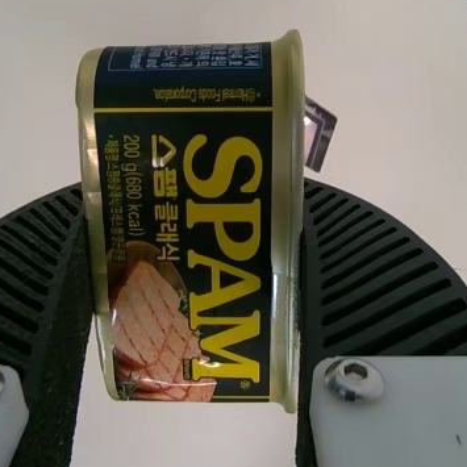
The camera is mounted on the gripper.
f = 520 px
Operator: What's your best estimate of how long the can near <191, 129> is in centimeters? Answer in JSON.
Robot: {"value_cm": 8}
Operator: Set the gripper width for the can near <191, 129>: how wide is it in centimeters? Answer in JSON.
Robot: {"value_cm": 5}
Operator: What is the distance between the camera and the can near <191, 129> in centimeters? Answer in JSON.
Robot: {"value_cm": 11}
